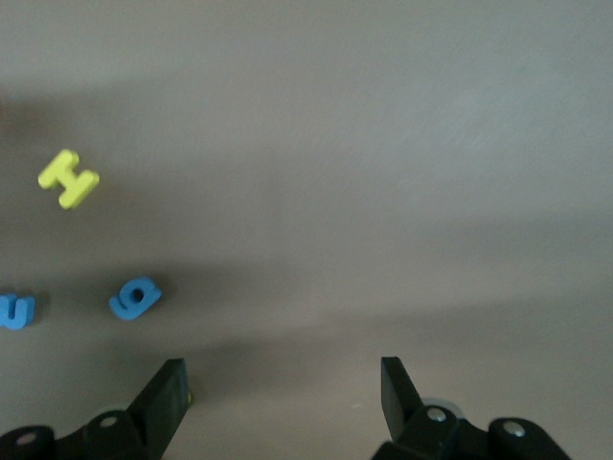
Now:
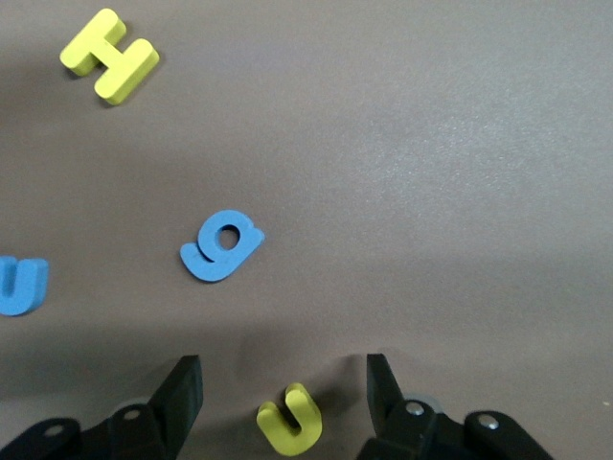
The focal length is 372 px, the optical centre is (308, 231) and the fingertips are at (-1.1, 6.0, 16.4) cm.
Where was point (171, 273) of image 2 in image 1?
[105, 313]
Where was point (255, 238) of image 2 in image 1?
[154, 295]
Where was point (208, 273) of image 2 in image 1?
[125, 315]
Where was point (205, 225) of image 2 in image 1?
[123, 288]
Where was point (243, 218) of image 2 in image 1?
[148, 283]
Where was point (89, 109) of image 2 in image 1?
[56, 210]
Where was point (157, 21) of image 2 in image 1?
[100, 152]
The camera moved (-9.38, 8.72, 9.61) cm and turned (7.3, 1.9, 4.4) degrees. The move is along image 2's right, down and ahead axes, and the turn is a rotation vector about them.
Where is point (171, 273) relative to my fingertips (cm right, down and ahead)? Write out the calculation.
In image 1: (105, 313)
Lens distortion: small
Corrected for the turn = (105, 313) rotated by (-7.3, -1.9, -4.4) degrees = (89, 384)
Disparity in y = 384 - 273 = 111 px
Pixels from centre = 384 - 231 = 153 px
Depth = (focal length * move down - pixels from centre * move ahead) / disparity = (372 * 8.72 - 153 * 9.61) / 111 = (3243.84 - 1470.33) / 111 = 1773.51 / 111 = 16.0 cm
Right of the camera = (x - centre x) * depth / focal length = (171 - 308) * 16.0 / 372 = -5.9 cm
Down from the camera = (y - centre y) * depth / focal length = (273 - 231) * 16.0 / 372 = 1.8 cm
From the fingertips = (right, down, depth) - fingertips = (-5.9, 1.8, 16.0) - (-1.1, 6.0, 16.4) = (-4.8, -4.2, -0.4) cm
Between the fingers? no
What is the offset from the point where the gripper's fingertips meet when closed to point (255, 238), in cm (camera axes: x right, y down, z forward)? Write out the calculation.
In image 1: (154, 295)
Lens distortion: small
Corrected for the turn = (154, 295) rotated by (-7.3, -1.9, -4.4) degrees = (141, 359)
Disparity in y = 359 - 238 = 121 px
Pixels from centre = 359 - 231 = 128 px
Depth = (focal length * move down - pixels from centre * move ahead) / disparity = (372 * 8.72 - 128 * 9.61) / 121 = (3243.84 - 1230.08) / 121 = 2013.76 / 121 = 16.6 cm
Right of the camera = (x - centre x) * depth / focal length = (255 - 308) * 16.6 / 372 = -2.4 cm
Down from the camera = (y - centre y) * depth / focal length = (238 - 231) * 16.6 / 372 = 0.3 cm
From the fingertips = (right, down, depth) - fingertips = (-2.4, 0.3, 16.6) - (-1.1, 6.0, 16.4) = (-1.3, -5.7, 0.2) cm
Between the fingers? no
